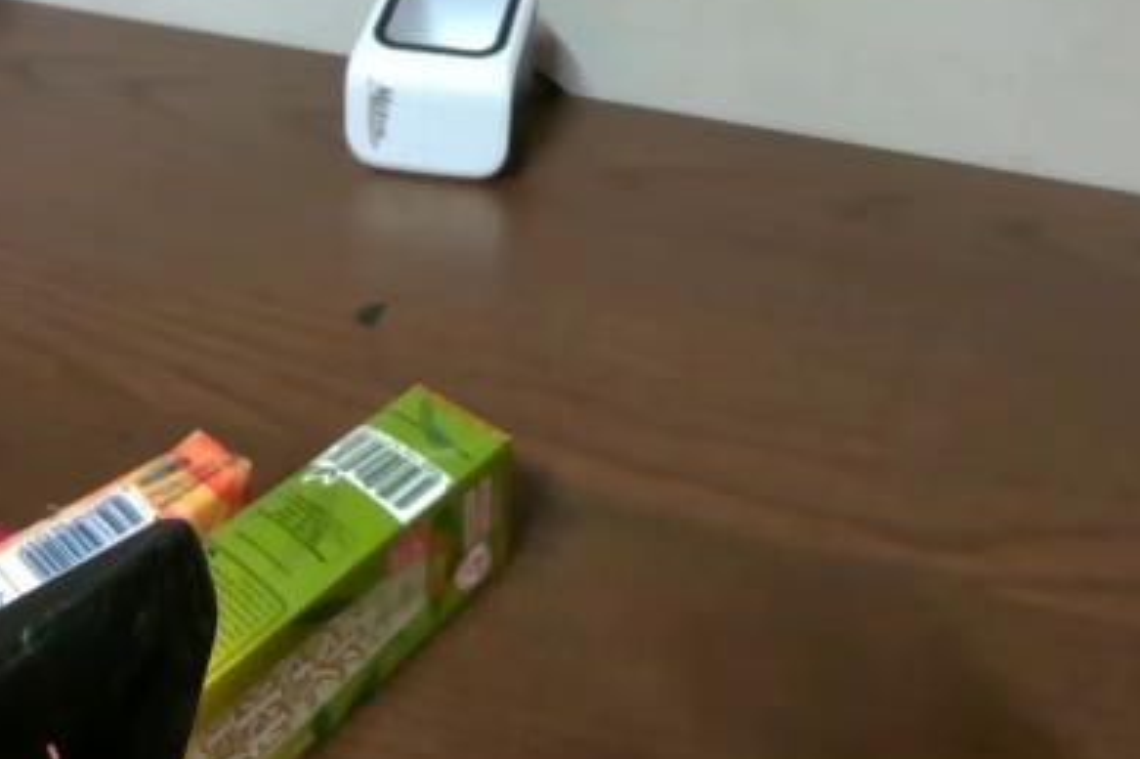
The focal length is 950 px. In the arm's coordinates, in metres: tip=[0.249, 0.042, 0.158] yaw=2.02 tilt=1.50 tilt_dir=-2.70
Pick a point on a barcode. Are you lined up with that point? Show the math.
Barcode: pixel (382, 467)
Where the gripper would land if lowered vertically: below the picture
Offset right in the picture ≈ -0.068 m
Offset up in the picture ≈ 0.124 m
Picture right, in the arm's axes = (cos(yaw), sin(yaw)) = (cos(2.02), sin(2.02)) = (-0.434, 0.901)
Picture up, in the arm's axes = (-sin(yaw), cos(yaw)) = (-0.901, -0.434)
Move = offset right × picture right + offset up × picture up = -0.068 × (-0.434, 0.901) + 0.124 × (-0.901, -0.434) = (-0.082, -0.115) m
Target = tip + move = (0.249, 0.042) + (-0.082, -0.115) = (0.167, -0.073) m
Length of the move = √((-0.082)² + (-0.115)²) = 0.141 m
Lined up (within 0.02 m)? 0.141 ≥ 0.02, so no
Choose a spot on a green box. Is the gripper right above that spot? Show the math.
Green box: pixel (364, 552)
Where the gripper would land if lowered vertically: below the picture
Offset right in the picture ≈ -0.065 m
Offset up in the picture ≈ 0.097 m
Picture right, in the arm's axes = (cos(yaw), sin(yaw)) = (cos(2.02), sin(2.02)) = (-0.434, 0.901)
Picture up, in the arm's axes = (-sin(yaw), cos(yaw)) = (-0.901, -0.434)
Move = offset right × picture right + offset up × picture up = -0.065 × (-0.434, 0.901) + 0.097 × (-0.901, -0.434) = (-0.059, -0.101) m
Target = tip + move = (0.249, 0.042) + (-0.059, -0.101) = (0.190, -0.059) m
Length of the move = √((-0.059)² + (-0.101)²) = 0.117 m
Lined up (within 0.02 m)? 0.117 ≥ 0.02, so no
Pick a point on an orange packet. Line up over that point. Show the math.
Orange packet: pixel (189, 484)
Where the gripper would land if lowered vertically: below the picture
Offset right in the picture ≈ -0.116 m
Offset up in the picture ≈ 0.115 m
Picture right, in the arm's axes = (cos(yaw), sin(yaw)) = (cos(2.02), sin(2.02)) = (-0.434, 0.901)
Picture up, in the arm's axes = (-sin(yaw), cos(yaw)) = (-0.901, -0.434)
Move = offset right × picture right + offset up × picture up = -0.116 × (-0.434, 0.901) + 0.115 × (-0.901, -0.434) = (-0.053, -0.154) m
Target = tip + move = (0.249, 0.042) + (-0.053, -0.154) = (0.196, -0.112) m
Length of the move = √((-0.053)² + (-0.154)²) = 0.163 m
Lined up before moving (within 0.02 m)? 0.163 ≥ 0.02, so no
